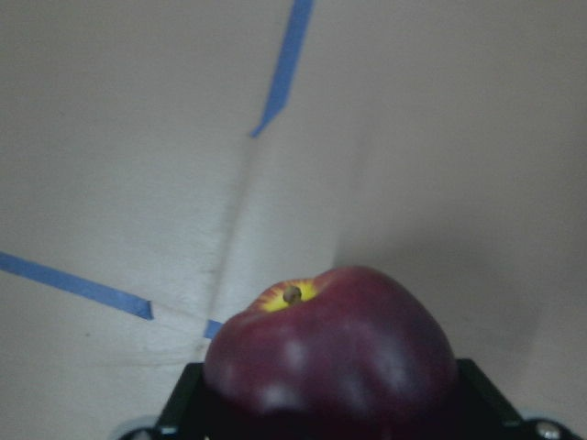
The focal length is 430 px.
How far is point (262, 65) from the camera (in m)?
0.202
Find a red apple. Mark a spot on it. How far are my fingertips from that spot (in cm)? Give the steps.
Where the fingertips would meet: at (327, 374), depth ≈ 16.0 cm
Red apple: at (335, 355), depth ≈ 11.6 cm
Forward = object depth - fingertip depth = 11.6 - 16.0 = -4.4 cm
Right of the fingertips ≈ -0.1 cm
Down from the fingertips ≈ -2.1 cm
Straight-line distance = √(forward² + right² + down²) = √((-4.4)² + (-0.1)² + (-2.1)²) = 4.9 cm
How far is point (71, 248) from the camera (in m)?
0.227
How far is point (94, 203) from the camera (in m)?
0.223
